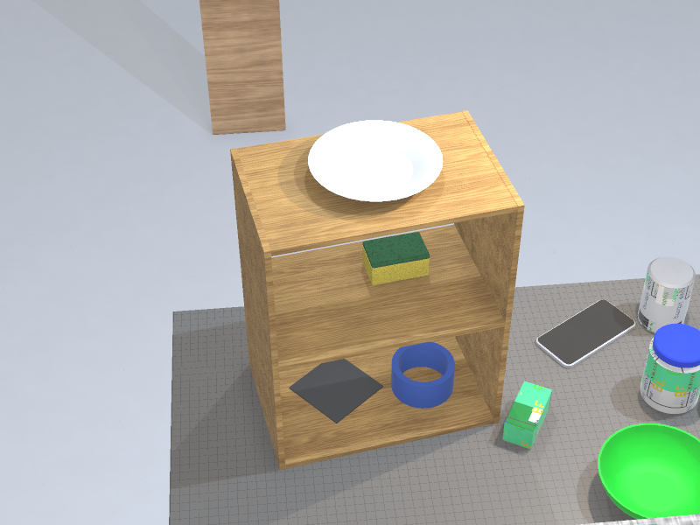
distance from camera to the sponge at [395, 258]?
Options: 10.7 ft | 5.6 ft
5.6 ft
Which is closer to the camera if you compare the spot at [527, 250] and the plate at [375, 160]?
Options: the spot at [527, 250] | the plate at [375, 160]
the plate at [375, 160]
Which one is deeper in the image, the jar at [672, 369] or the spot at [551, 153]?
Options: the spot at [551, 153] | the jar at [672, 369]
the spot at [551, 153]
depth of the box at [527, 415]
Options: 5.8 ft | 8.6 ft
5.8 ft
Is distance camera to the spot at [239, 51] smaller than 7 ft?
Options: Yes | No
No
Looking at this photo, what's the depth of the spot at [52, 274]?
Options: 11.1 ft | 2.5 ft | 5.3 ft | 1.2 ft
11.1 ft
